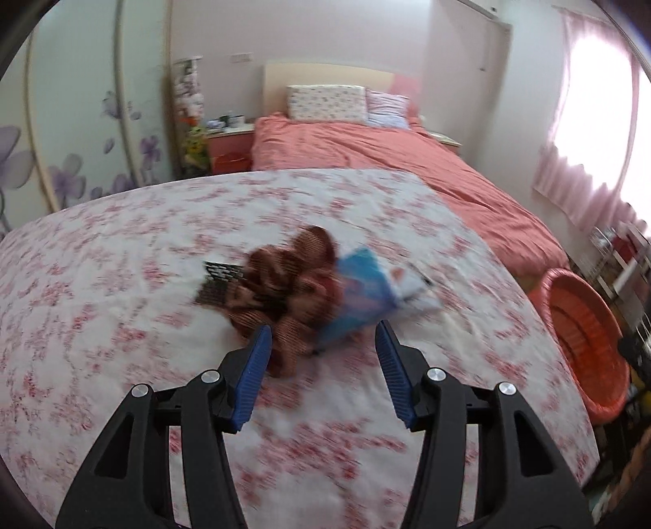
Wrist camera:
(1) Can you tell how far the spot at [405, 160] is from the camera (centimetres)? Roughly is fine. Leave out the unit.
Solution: 133
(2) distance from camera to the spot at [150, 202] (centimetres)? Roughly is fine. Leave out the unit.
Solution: 33
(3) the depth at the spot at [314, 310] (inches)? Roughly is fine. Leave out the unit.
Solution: 6
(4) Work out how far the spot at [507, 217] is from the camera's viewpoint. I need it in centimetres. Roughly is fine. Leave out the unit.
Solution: 94
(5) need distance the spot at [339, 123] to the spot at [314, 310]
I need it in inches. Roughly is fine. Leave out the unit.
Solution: 82
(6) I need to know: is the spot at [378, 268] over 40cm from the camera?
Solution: No
